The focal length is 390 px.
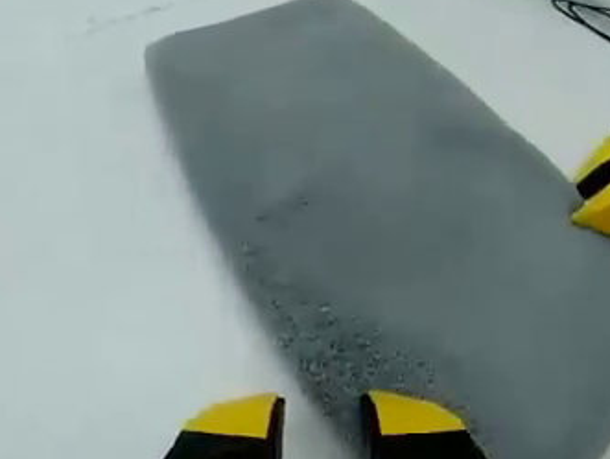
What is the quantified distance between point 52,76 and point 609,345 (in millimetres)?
424

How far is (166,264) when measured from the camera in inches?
6.64

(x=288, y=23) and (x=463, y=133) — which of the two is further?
(x=288, y=23)

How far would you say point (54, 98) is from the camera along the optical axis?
9.78 inches

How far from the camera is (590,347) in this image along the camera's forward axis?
0.127 meters

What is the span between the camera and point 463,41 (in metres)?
0.320

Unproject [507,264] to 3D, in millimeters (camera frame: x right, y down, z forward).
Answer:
(87, 16, 152)

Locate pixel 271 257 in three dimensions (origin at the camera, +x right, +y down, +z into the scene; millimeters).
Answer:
(-13, 11, 157)

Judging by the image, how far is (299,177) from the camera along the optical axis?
0.179 m

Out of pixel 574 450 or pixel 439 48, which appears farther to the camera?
pixel 439 48

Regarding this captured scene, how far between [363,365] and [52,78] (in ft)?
1.076

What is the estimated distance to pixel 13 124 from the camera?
231 mm

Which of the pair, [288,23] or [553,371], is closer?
[553,371]

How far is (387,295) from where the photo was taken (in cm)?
14.4

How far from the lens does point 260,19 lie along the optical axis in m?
0.306

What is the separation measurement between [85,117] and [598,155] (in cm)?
33.2

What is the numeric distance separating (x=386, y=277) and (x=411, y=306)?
1.5 centimetres
